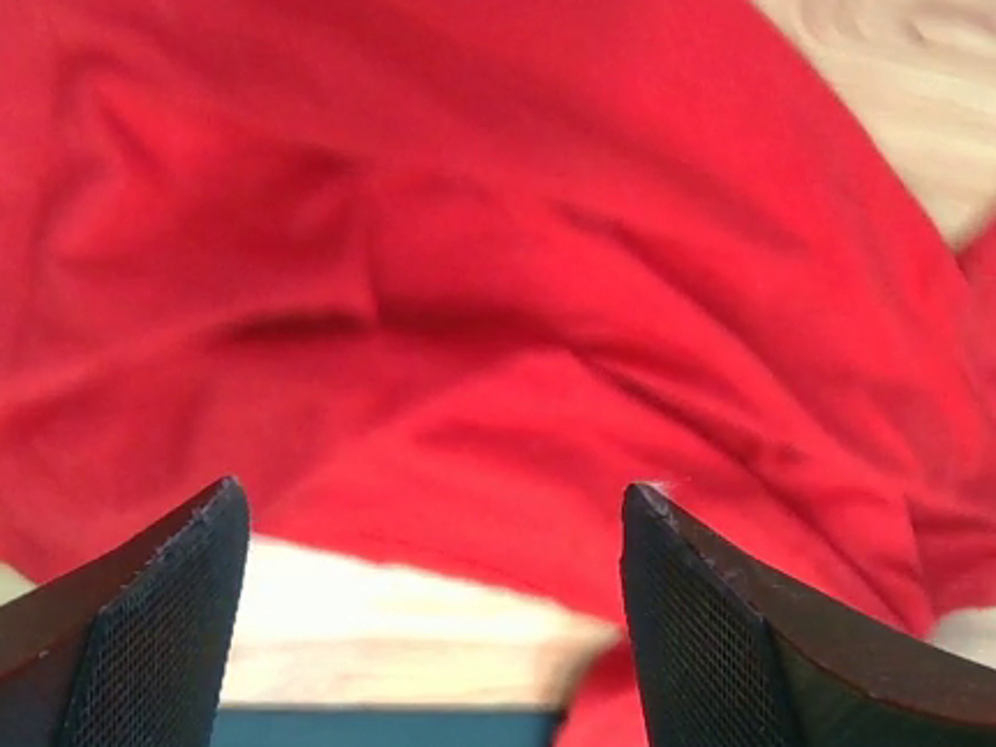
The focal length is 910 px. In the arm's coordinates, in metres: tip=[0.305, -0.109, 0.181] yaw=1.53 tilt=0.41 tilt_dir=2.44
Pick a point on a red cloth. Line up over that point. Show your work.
Red cloth: at (394, 190)
Where the gripper would land: (304, 184)
Error right in the image ≈ 0.029 m
Error up in the image ≈ -0.006 m
Image right, in the arm's axes = (cos(yaw), sin(yaw)) = (cos(1.53), sin(1.53)) = (0.041, 0.999)
Image up, in the arm's axes = (-sin(yaw), cos(yaw)) = (-0.999, 0.041)
Move = error right × image right + error up × image up = 0.029 × (0.041, 0.999) + (-0.006) × (-0.999, 0.041) = (0.007, 0.029) m
New position = tip + move = (0.305, -0.109) + (0.007, 0.029) = (0.312, -0.080) m
Distance to move = √(0.007² + 0.029²) = 0.030 m
Lined up before moving (within 0.02 m)? 0.030 ≥ 0.02, so no
